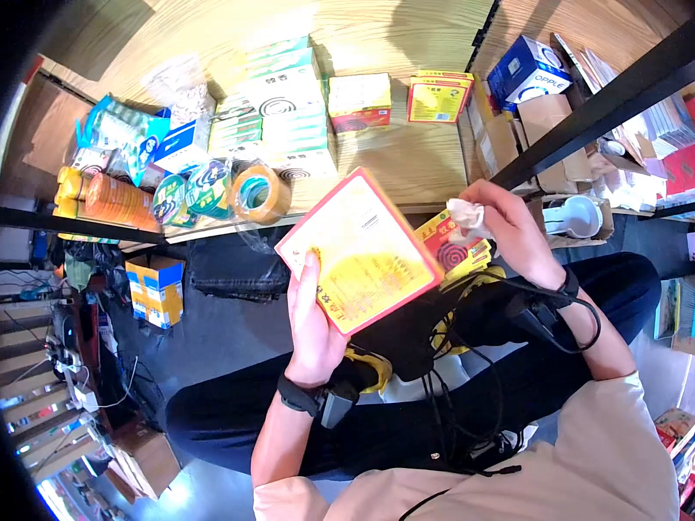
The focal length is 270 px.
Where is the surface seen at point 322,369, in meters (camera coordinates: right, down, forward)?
(-0.031, 0.123, 0.287)

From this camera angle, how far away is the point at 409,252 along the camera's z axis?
0.24m

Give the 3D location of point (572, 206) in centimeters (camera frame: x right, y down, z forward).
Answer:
(51.5, -13.5, 44.9)

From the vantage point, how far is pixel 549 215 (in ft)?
1.51

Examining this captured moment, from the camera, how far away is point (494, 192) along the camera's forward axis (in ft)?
0.86

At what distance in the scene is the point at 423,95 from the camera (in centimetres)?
51.7

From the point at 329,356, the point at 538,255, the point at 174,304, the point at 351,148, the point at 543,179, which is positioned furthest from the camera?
the point at 174,304

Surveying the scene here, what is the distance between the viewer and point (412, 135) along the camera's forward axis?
0.61 m

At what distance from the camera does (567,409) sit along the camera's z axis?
24.2 centimetres

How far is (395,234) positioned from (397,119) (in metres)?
0.52

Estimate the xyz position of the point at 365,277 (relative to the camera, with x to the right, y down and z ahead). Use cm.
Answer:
(1.8, 1.7, 26.3)

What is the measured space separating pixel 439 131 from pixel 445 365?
2.036 ft

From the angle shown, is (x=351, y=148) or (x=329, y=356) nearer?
(x=329, y=356)

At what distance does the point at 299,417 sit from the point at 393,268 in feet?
0.71

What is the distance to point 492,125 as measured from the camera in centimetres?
44.9

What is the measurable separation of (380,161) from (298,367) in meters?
0.51

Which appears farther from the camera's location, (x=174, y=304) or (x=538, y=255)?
(x=174, y=304)

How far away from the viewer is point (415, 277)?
0.24 metres

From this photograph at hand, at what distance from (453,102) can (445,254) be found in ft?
1.22

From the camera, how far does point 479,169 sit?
59.2cm

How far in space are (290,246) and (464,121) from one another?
23.51 inches

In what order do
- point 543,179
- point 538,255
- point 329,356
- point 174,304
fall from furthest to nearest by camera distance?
point 174,304 > point 543,179 > point 329,356 > point 538,255
